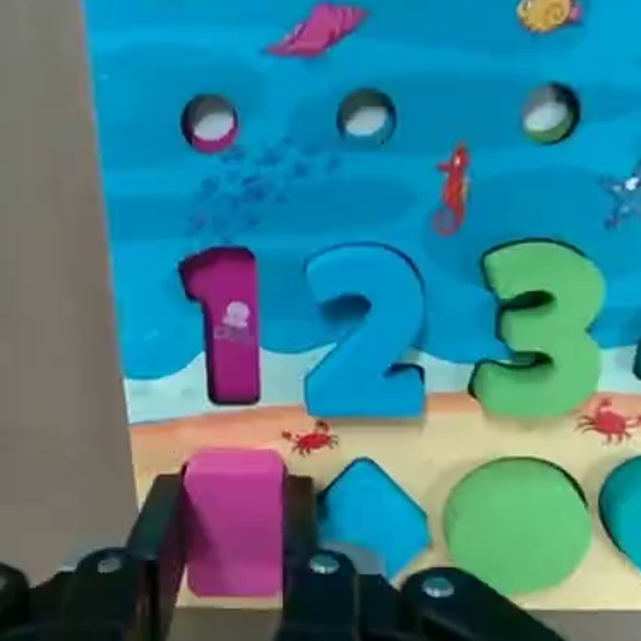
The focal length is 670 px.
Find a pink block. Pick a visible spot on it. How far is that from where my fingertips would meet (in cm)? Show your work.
Where the fingertips would meet: at (236, 511), depth: about 15.6 cm
Pink block: at (232, 484), depth: about 14.0 cm
Forward = object depth - fingertip depth = 14.0 - 15.6 = -1.6 cm
Right of the fingertips: about 0.0 cm
Down from the fingertips: about -1.1 cm
Straight-line distance = sqrt(forward^2 + right^2 + down^2) = sqrt((-1.6)^2 + 0.0^2 + (-1.1)^2) = 1.9 cm
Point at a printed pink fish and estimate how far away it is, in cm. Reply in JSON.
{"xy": [331, 21], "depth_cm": 12.1}
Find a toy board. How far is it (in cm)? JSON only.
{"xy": [461, 192], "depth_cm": 12.9}
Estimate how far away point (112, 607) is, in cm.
9.6
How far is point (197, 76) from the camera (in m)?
0.126
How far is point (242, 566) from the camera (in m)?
0.145
